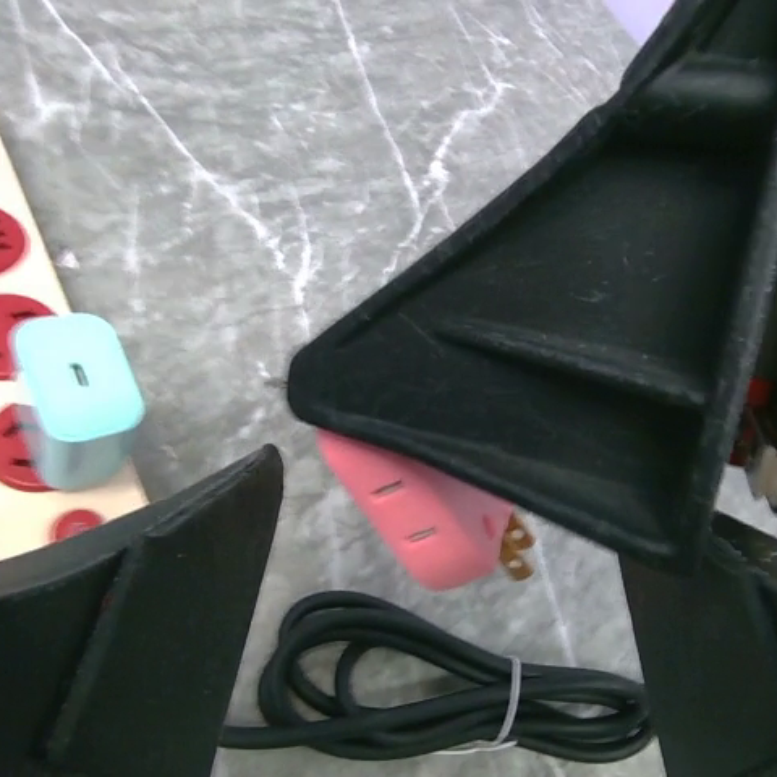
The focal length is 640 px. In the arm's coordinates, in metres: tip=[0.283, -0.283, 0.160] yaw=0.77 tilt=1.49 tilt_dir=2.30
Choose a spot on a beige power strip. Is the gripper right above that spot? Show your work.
Beige power strip: pixel (26, 517)
Spot straight below the gripper: (443, 467)
Error right in the image ≈ -0.099 m
Error up in the image ≈ 0.010 m, after correcting for the viewing angle (in raw pixels, the point is below the landing spot)
Image right, in the arm's axes = (cos(yaw), sin(yaw)) = (cos(0.77), sin(0.77)) = (0.718, 0.696)
Image up, in the arm's axes = (-sin(yaw), cos(yaw)) = (-0.696, 0.718)
Move = error right · image right + error up · image up = -0.099 · (0.718, 0.696) + 0.010 · (-0.696, 0.718) = (-0.078, -0.062) m
Target = tip + move = (0.283, -0.283) + (-0.078, -0.062) = (0.205, -0.345) m
Length of the move = √((-0.078)² + (-0.062)²) = 0.100 m
Lined up (within 0.02 m)? 0.100 ≥ 0.02, so no
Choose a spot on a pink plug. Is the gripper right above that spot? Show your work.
Pink plug: pixel (447, 530)
Spot straight below the gripper: (443, 467)
Error right in the image ≈ -0.003 m
Error up in the image ≈ -0.021 m
Image right, in the arm's axes = (cos(yaw), sin(yaw)) = (cos(0.77), sin(0.77)) = (0.718, 0.696)
Image up, in the arm's axes = (-sin(yaw), cos(yaw)) = (-0.696, 0.718)
Move = error right · image right + error up · image up = -0.003 · (0.718, 0.696) + (-0.021) · (-0.696, 0.718) = (0.012, -0.017) m
Target = tip + move = (0.283, -0.283) + (0.012, -0.017) = (0.295, -0.300) m
Length of the move = √(0.012² + (-0.017)²) = 0.021 m
Lined up (within 0.02 m)? 0.021 ≥ 0.02, so no
